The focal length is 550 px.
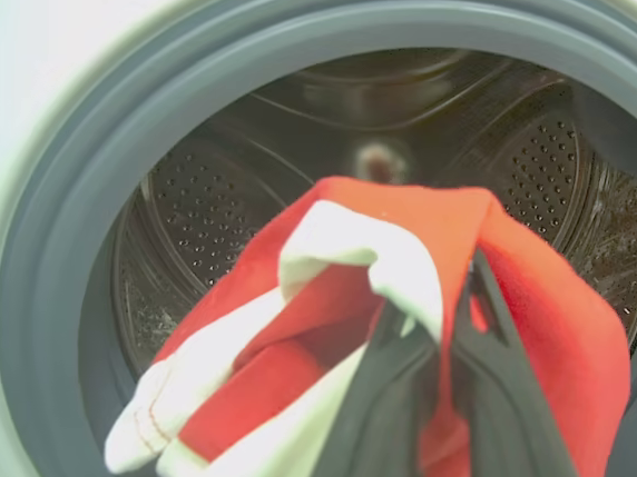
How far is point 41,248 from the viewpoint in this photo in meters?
0.202

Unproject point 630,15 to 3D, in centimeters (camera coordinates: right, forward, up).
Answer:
(11.0, 17.0, 8.0)

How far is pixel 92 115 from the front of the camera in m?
0.181

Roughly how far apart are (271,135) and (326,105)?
61 millimetres

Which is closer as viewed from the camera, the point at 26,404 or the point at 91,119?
the point at 91,119

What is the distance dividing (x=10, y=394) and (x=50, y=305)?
0.040 meters

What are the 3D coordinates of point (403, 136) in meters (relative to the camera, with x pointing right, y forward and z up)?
(0.077, 0.505, 0.095)

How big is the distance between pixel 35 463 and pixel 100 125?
13.4cm

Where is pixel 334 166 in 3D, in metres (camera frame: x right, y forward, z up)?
(0.014, 0.527, 0.068)

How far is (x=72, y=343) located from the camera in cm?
22.1

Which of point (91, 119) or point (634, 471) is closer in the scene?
point (91, 119)

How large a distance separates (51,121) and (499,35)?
142mm

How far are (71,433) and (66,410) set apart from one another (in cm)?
1.0

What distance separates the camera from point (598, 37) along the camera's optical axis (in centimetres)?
17.4

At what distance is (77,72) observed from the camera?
0.580 ft

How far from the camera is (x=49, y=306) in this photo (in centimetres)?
21.1

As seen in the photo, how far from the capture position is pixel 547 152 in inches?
19.95

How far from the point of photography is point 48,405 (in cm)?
22.9

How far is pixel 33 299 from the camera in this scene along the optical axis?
0.210 metres

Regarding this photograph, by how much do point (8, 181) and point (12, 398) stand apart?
0.267ft
